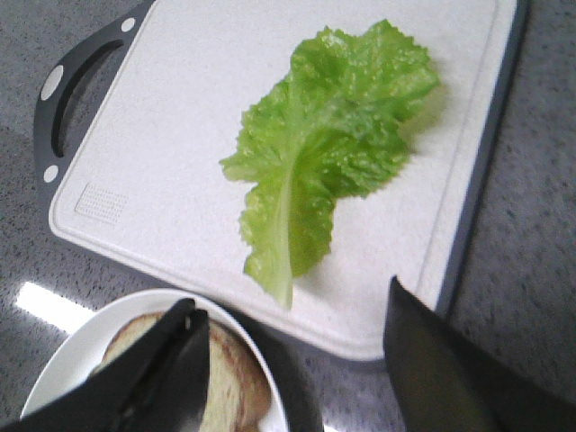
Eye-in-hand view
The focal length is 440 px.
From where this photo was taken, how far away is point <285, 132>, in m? 0.260m
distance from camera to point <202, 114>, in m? 0.319m
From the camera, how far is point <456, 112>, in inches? 9.3in
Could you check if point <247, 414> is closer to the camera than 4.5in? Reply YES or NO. NO
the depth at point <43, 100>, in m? 0.390m
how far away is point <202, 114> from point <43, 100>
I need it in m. 0.169m
